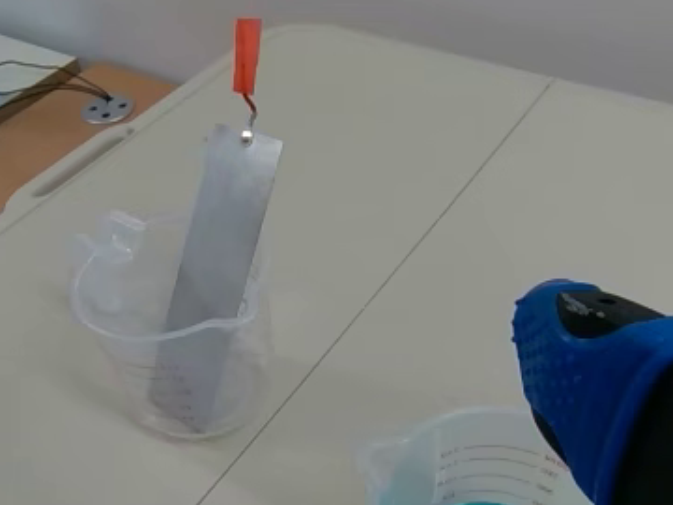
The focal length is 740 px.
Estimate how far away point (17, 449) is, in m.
0.38
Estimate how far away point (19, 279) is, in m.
0.47
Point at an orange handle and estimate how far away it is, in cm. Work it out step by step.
Pixel: (247, 30)
Edges: (245, 94), (248, 19)
Apparent size = sqrt((248 - 245)^2 + (94 - 19)^2) = 75 px
Actual size ≈ 3.3 cm
Depth = focal length * actual size / apparent size = 740 * 3.3 / 75 = 32.6 cm
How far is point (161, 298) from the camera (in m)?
0.39
